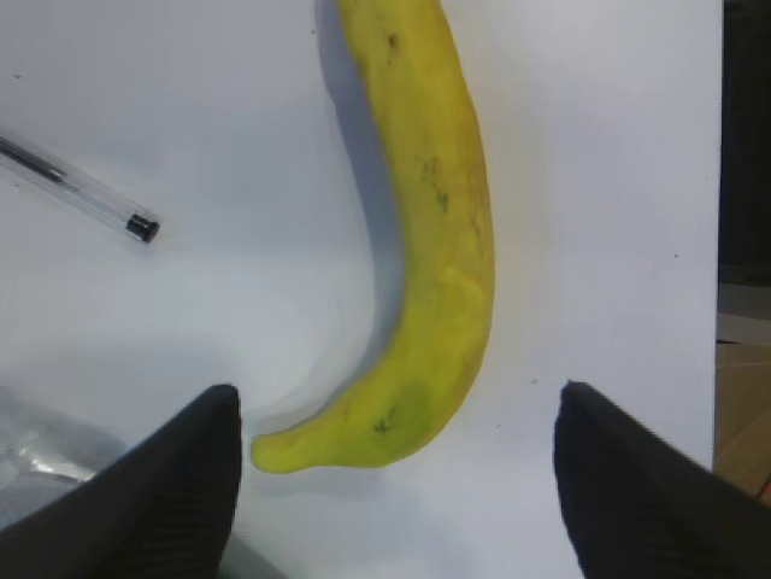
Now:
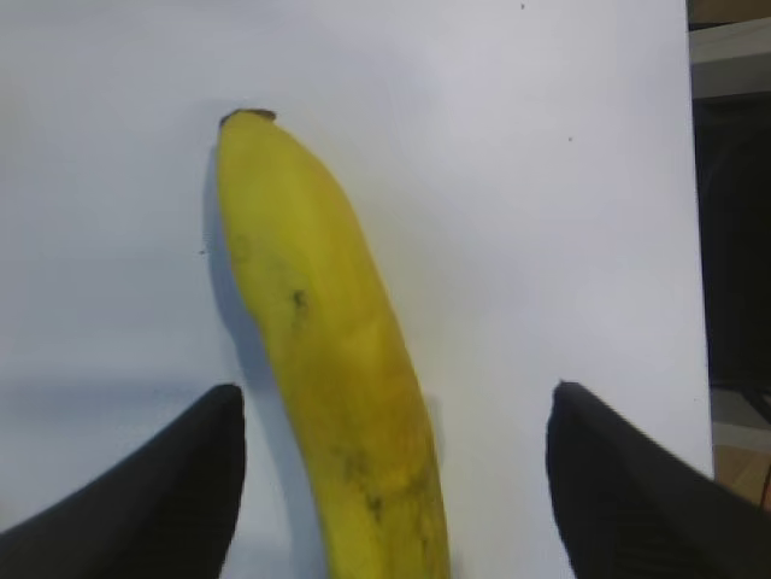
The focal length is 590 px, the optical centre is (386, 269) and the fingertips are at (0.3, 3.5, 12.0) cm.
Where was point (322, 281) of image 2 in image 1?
[410, 28]
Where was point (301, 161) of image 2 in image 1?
out of view
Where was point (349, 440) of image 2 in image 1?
[426, 151]
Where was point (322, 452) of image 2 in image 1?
[405, 159]
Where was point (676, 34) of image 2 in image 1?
out of view
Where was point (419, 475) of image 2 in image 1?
[475, 181]
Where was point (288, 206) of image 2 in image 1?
out of view
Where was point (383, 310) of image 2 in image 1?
[455, 60]
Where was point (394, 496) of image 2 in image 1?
[457, 192]
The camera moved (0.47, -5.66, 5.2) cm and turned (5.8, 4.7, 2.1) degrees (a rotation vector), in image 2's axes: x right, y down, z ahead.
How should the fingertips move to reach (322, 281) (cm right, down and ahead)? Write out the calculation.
Same point in image 1: (410, 28)
Lens distortion: small
Without the rotation = (410, 28) rotated by (-5.8, -4.7, -2.1) degrees = (354, 95)
Disparity in y = 95 − 281 = -186 px
Pixels from centre = 95 − 269 = -174 px
Depth = (focal length × move down − pixels from centre × move ahead) ÷ disparity = (590 × (-5.66) − (-174) × 5.2) ÷ (-186) = (-3339.4 − (-904.8)) ÷ (-186) = -2434.6 ÷ (-186) = 13.1 cm
Right of the camera = (x − centre x) × depth ÷ focal length = (322 − 386) × 13.1 ÷ 590 = -1.4 cm
Down from the camera = (y − centre y) × depth ÷ focal length = (281 − 269) × 13.1 ÷ 590 = 0.3 cm
From the fingertips = (right, down, depth) − fingertips = (-1.4, 0.3, 13.1) − (0.3, 3.5, 12.0) = (-1.7, -3.2, 1.1) cm
Between the fingers? no
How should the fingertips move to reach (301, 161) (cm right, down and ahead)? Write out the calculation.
Same point in image 1: out of view, so can't triangulate
Depth ≈ 14.0 cm
Right of the camera = (x − centre x) × depth ÷ focal length = (301 − 386) × 14.0 ÷ 590 = -2.0 cm
Down from the camera = (y − centre y) × depth ÷ focal length = (161 − 269) × 14.0 ÷ 590 = -2.6 cm
From the fingertips = (right, down, depth) − fingertips = (-2.0, -2.6, 14.0) − (0.3, 3.5, 12.0) = (-2.3, -6.1, 2.0) cm
Between the fingers? no
